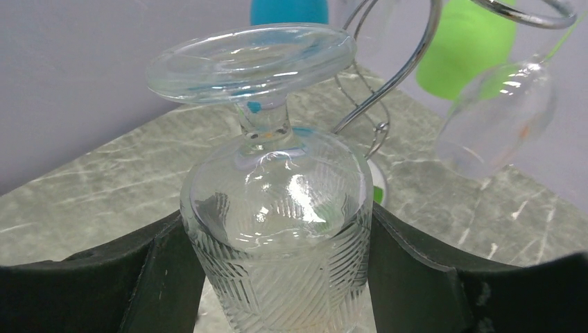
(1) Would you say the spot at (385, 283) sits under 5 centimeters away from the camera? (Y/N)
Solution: N
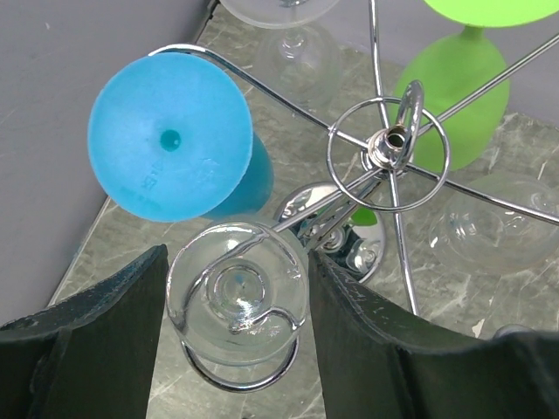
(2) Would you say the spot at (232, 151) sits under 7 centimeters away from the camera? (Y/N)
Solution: N
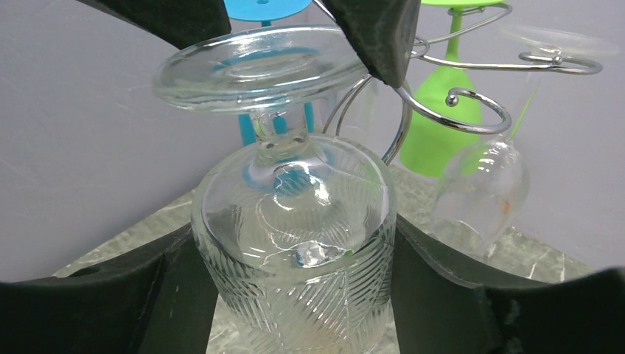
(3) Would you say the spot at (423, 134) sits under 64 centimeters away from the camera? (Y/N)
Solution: Y
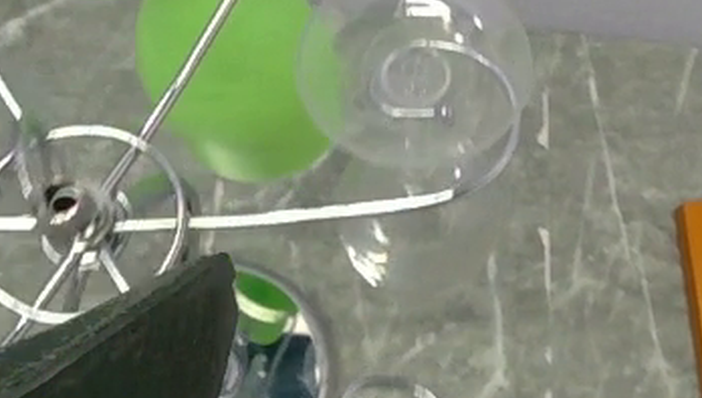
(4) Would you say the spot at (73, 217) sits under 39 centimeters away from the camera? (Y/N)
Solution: Y
